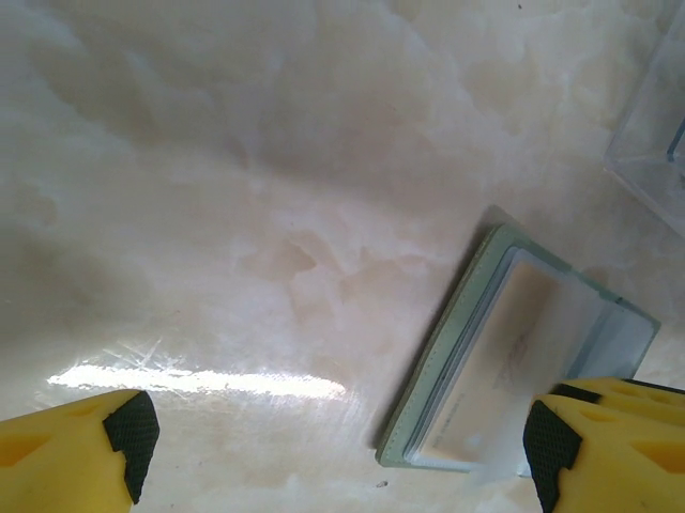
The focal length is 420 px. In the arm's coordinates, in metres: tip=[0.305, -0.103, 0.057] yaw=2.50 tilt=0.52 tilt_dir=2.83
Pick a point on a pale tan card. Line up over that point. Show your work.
Pale tan card: at (517, 340)
Going straight down, the gripper lands at: (270, 332)
Error right in the image ≈ 0.100 m
Error up in the image ≈ -0.020 m
Image right, in the arm's axes = (cos(yaw), sin(yaw)) = (cos(2.50), sin(2.50)) = (-0.801, 0.598)
Image up, in the arm's axes = (-sin(yaw), cos(yaw)) = (-0.598, -0.801)
Move = error right × image right + error up × image up = 0.100 × (-0.801, 0.598) + (-0.020) × (-0.598, -0.801) = (-0.068, 0.076) m
Target = tip + move = (0.305, -0.103) + (-0.068, 0.076) = (0.237, -0.027) m
Length of the move = √((-0.068)² + 0.076²) = 0.102 m
Already lined up (within 0.02 m)? 0.102 ≥ 0.02, so no
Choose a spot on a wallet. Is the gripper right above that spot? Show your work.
Wallet: at (450, 363)
Going straight down, the gripper lands at: (270, 332)
Error right in the image ≈ 0.069 m
Error up in the image ≈ -0.025 m
Image right, in the arm's axes = (cos(yaw), sin(yaw)) = (cos(2.50), sin(2.50)) = (-0.801, 0.598)
Image up, in the arm's axes = (-sin(yaw), cos(yaw)) = (-0.598, -0.801)
Move = error right × image right + error up × image up = 0.069 × (-0.801, 0.598) + (-0.025) × (-0.598, -0.801) = (-0.040, 0.061) m
Target = tip + move = (0.305, -0.103) + (-0.040, 0.061) = (0.265, -0.042) m
Length of the move = √((-0.040)² + 0.061²) = 0.073 m
Lined up (within 0.02 m)? 0.073 ≥ 0.02, so no
